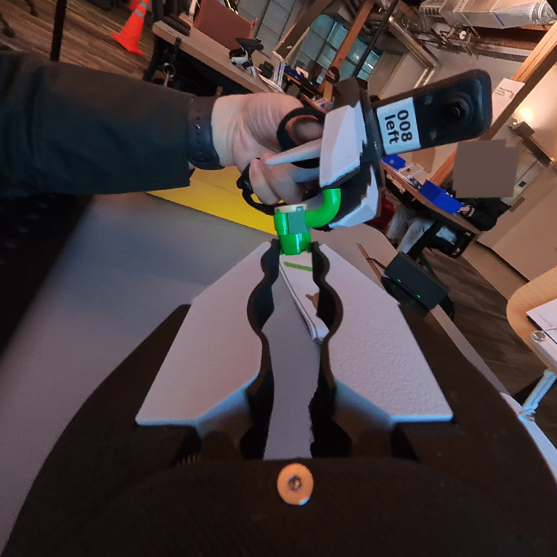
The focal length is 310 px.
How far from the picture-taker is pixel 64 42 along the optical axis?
10.274ft

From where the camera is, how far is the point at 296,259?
0.512m

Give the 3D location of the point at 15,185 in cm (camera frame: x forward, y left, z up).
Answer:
(29.4, 23.4, 8.5)

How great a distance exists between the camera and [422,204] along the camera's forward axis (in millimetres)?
2315

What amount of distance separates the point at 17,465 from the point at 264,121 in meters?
0.272

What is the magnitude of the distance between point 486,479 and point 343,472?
0.026 meters

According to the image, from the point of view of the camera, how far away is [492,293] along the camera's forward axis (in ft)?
13.430

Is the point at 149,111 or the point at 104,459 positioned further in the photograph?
the point at 149,111

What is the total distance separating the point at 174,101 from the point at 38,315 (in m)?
0.220

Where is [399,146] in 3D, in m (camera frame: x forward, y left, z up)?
(0.249, -0.103, 0.112)

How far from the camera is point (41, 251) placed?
273mm

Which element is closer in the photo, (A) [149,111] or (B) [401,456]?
(B) [401,456]

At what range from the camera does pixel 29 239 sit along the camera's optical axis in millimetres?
270

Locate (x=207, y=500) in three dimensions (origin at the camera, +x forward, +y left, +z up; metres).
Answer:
(0.050, 0.011, -0.035)

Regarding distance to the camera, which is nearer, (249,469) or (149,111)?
(249,469)

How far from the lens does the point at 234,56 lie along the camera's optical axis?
5.787 feet

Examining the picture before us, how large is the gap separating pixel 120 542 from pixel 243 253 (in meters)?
0.411

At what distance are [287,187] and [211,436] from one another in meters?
0.204

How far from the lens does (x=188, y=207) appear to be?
474 millimetres

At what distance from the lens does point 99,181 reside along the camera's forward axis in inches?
12.35

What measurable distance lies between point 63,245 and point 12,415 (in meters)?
0.159
